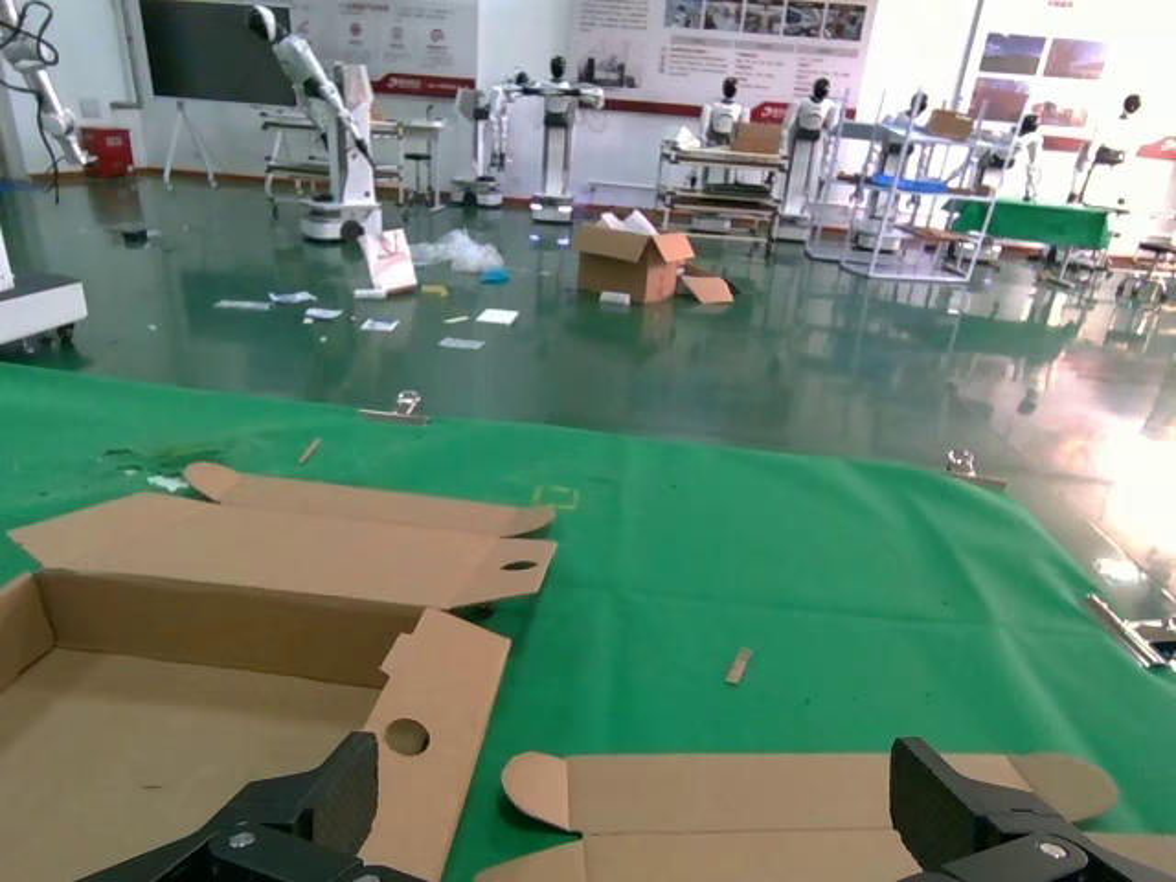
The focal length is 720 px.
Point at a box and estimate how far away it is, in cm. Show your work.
Location: (754, 136)
Edges: (732, 138), (781, 138)
Span in the image = 781 - 732 = 49 px
Actual span ≈ 36.9 cm
Depth = focal length × actual span / span in the image = 720 × 36.9 / 49 = 542.2 cm
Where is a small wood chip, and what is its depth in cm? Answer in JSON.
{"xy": [741, 662], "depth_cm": 45.9}
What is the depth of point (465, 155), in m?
6.116
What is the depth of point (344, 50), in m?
5.981
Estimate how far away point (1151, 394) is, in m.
3.460
